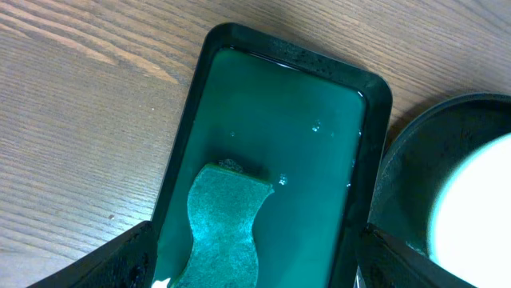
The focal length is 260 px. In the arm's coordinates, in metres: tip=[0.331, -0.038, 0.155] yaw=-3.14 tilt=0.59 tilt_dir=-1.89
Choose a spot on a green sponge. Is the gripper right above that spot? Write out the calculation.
Green sponge: at (227, 195)
Going straight down, the gripper lands at: (223, 197)
Gap right in the picture: about 0.004 m
Gap up in the picture: about 0.002 m
Picture right, in the arm's axes = (cos(yaw), sin(yaw)) = (cos(-3.14), sin(-3.14)) = (-1.000, -0.002)
Picture up, in the arm's axes = (-sin(yaw), cos(yaw)) = (0.002, -1.000)
Move = gap right * picture right + gap up * picture up = 0.004 * (-1.000, -0.002) + 0.002 * (0.002, -1.000) = (-0.004, -0.002) m
New position = tip + move = (0.331, -0.038) + (-0.004, -0.002) = (0.327, -0.040) m
Distance to move = sqrt((-0.004)^2 + (-0.002)^2) = 0.004 m
Lined up (within 0.02 m)? 0.004 < 0.02, so yes
